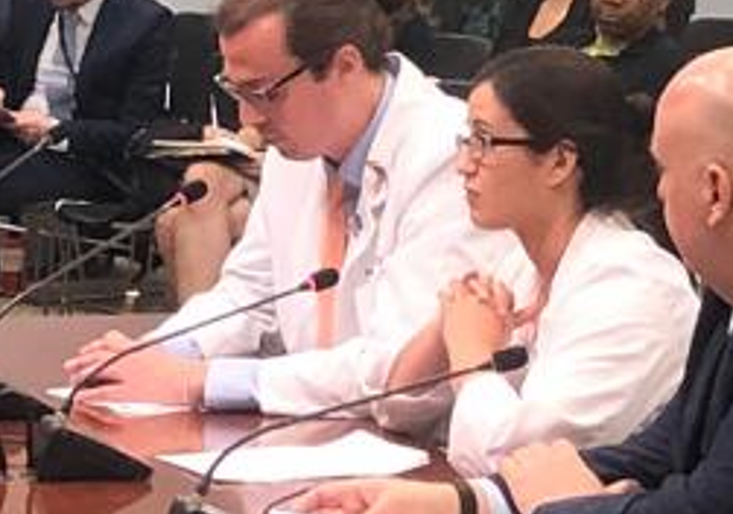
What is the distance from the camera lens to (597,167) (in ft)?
11.1

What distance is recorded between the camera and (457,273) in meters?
3.85

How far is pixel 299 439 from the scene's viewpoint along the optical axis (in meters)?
3.51

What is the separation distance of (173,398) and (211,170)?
3281 mm

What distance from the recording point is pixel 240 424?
3.65 metres

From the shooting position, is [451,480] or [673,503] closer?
[673,503]

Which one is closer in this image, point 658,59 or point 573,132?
point 573,132

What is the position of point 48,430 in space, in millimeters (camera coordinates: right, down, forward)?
(-352, 192, 3226)

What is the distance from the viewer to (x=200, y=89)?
814 cm

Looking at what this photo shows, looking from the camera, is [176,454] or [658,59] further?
[658,59]

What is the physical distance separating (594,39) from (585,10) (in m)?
0.27

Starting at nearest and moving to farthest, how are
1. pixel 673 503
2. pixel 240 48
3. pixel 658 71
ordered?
pixel 673 503 < pixel 240 48 < pixel 658 71

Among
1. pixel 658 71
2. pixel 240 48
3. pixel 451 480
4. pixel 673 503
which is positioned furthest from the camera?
pixel 658 71

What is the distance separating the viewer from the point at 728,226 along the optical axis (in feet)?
9.22

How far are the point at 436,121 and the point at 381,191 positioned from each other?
0.12 meters

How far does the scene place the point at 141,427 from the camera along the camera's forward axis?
3623 mm

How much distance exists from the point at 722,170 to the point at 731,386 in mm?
205

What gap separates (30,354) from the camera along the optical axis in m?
4.08

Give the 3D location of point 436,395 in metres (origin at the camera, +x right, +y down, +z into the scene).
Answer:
(0.09, 0.17, 3.57)

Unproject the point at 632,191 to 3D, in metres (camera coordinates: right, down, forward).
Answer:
(0.31, -0.08, 3.40)

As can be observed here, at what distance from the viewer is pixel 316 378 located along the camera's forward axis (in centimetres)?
373

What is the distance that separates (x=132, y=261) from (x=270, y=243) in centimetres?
411

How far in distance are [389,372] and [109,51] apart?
4.37 m
